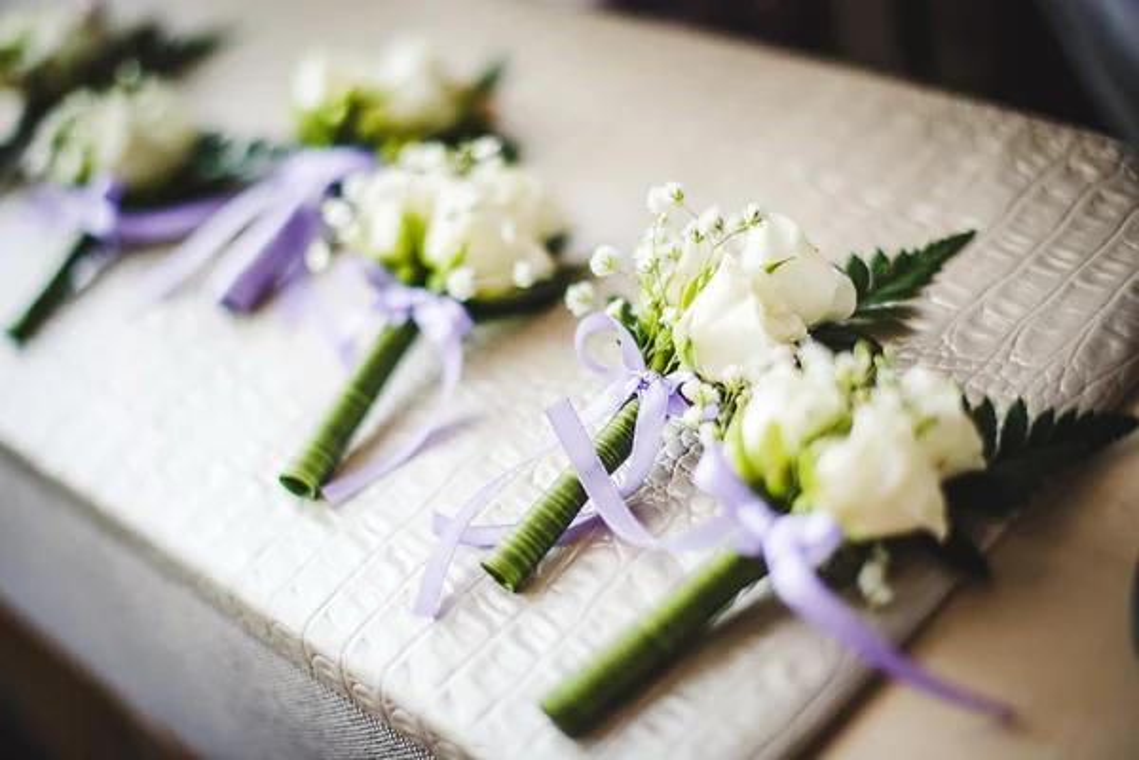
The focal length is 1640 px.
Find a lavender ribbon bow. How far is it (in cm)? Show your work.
Pixel: (803, 582)
Edge pixels: (697, 468), (1008, 715)
Apparent span = √((1008 − 697)² + (715 − 468)²) = 397 px
Actual span ≈ 7.1 cm
Distance from the camera = focal length × actual span ÷ apparent span = 1640 × 7.1 ÷ 397 = 29.3 cm
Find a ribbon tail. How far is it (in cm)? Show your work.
Pixel: (860, 633)
Edge pixels: (767, 567), (1007, 717)
Apparent span = √((1007 − 767)² + (717 − 567)²) = 283 px
Actual span ≈ 5.0 cm
Distance from the camera = focal length × actual span ÷ apparent span = 1640 × 5.0 ÷ 283 = 29.0 cm
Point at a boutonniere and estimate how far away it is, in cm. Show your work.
Pixel: (832, 512)
Edge pixels: (541, 705), (1122, 415)
Apparent span = √((1122 − 541)² + (705 − 415)²) = 649 px
Actual span ≈ 12.0 cm
Distance from the camera = focal length × actual span ÷ apparent span = 1640 × 12.0 ÷ 649 = 30.3 cm
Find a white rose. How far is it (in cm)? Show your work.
Pixel: (114, 137)
Edge pixels: (29, 149), (194, 126)
Apparent span = √((194 − 29)² + (149 − 126)²) = 167 px
Actual span ≈ 5.1 cm
Distance from the camera = focal length × actual span ÷ apparent span = 1640 × 5.1 ÷ 167 = 50.1 cm
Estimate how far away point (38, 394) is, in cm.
44.4
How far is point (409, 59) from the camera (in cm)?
47.7
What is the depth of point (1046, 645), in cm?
30.0
